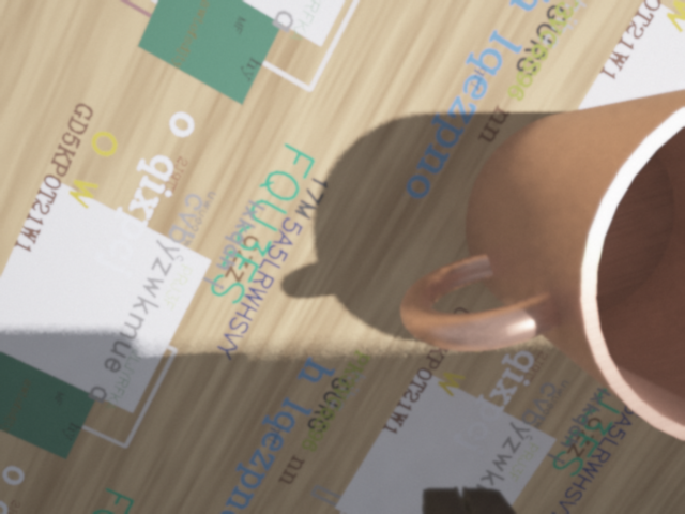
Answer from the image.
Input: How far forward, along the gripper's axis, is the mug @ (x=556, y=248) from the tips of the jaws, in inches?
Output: About 0.9 inches along the axis.
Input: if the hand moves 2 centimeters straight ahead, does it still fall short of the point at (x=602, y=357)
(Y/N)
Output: N
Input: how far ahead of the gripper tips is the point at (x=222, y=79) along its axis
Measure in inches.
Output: Still 4.0 inches.
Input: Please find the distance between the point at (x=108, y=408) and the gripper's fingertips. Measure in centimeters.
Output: roughly 16.4 centimeters
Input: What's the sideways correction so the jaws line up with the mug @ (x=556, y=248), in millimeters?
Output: Approximately 27 millimeters right.
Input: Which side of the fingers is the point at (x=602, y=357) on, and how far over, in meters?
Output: 0.033 meters right, roughly.
